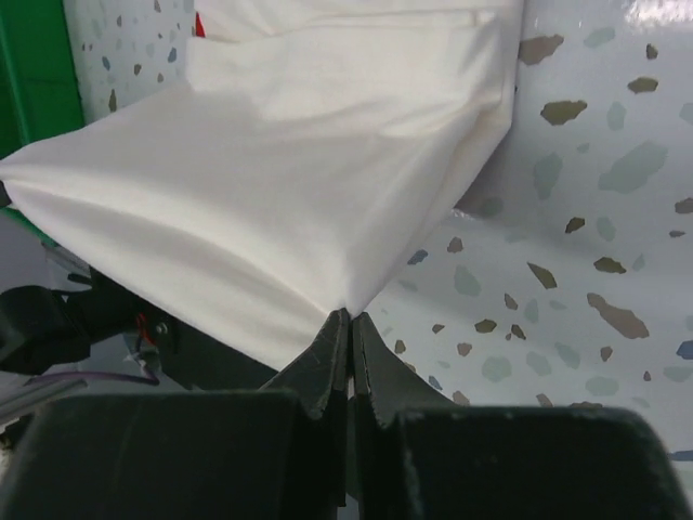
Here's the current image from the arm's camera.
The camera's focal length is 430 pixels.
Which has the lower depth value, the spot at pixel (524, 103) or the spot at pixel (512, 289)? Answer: The spot at pixel (524, 103)
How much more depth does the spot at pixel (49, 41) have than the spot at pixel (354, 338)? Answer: 322mm
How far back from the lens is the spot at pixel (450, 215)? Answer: 244mm
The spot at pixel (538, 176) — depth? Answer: 209mm
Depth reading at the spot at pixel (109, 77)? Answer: 427mm
